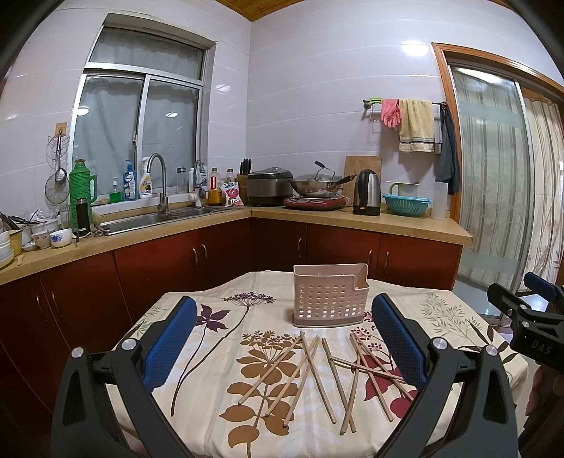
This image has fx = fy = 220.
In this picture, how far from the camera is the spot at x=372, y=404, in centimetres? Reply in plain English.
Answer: The range from the camera to the spot at x=372, y=404 is 26.3 cm.
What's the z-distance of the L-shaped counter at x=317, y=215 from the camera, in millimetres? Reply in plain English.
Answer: Seen from the camera, the L-shaped counter at x=317, y=215 lies at a depth of 1022 mm.
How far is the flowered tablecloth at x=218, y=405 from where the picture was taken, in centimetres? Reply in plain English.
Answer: The flowered tablecloth at x=218, y=405 lies at roughly 27.0 cm from the camera.
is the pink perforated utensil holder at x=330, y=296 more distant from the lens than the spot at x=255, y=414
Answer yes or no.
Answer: yes
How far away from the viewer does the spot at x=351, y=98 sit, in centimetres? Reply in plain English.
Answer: The distance from the camera to the spot at x=351, y=98 is 126.5 cm.
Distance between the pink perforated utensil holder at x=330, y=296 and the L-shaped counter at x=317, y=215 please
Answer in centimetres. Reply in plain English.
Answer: The L-shaped counter at x=317, y=215 lies at a distance from the pink perforated utensil holder at x=330, y=296 of about 59.7 cm.
